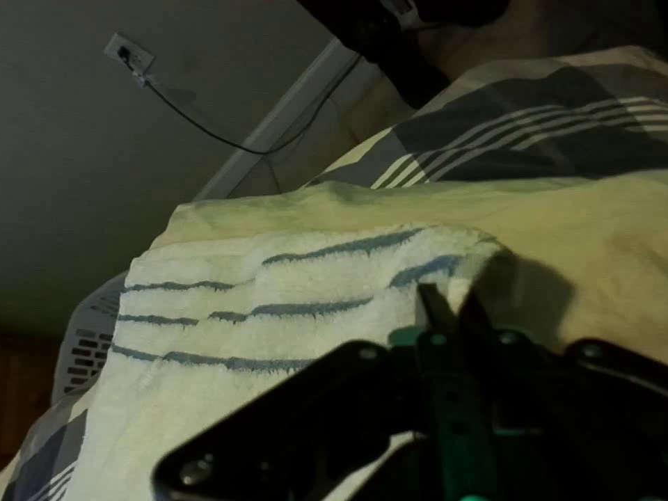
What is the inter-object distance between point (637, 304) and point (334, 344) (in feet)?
0.38

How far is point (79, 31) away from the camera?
139.2 cm

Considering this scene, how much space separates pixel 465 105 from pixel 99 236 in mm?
1748

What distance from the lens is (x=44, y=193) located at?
5.506ft

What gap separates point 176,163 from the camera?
176.1 centimetres

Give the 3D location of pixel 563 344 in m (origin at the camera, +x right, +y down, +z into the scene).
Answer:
(0.083, 0.034, 0.181)

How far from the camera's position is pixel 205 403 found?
24.5 cm

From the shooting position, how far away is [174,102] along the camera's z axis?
5.288ft

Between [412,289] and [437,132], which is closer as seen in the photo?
[412,289]

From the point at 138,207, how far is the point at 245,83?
58.7cm

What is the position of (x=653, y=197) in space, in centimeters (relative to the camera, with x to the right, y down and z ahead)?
(13.3, -2.2, 20.8)

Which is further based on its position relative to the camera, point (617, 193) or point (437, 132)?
point (437, 132)

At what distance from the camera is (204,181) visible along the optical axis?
1.84m

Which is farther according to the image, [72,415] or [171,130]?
[171,130]

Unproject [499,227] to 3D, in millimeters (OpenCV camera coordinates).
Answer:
(73, -10, 222)

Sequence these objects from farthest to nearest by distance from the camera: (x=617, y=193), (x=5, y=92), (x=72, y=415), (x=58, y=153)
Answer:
(x=58, y=153)
(x=5, y=92)
(x=72, y=415)
(x=617, y=193)

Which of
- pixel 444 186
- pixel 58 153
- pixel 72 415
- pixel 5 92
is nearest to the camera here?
pixel 444 186

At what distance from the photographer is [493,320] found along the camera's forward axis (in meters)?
0.18

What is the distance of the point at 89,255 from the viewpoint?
1902 millimetres

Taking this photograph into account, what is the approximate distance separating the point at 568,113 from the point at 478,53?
1020mm

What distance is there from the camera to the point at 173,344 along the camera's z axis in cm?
29.7

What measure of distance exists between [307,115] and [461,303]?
165.3 cm
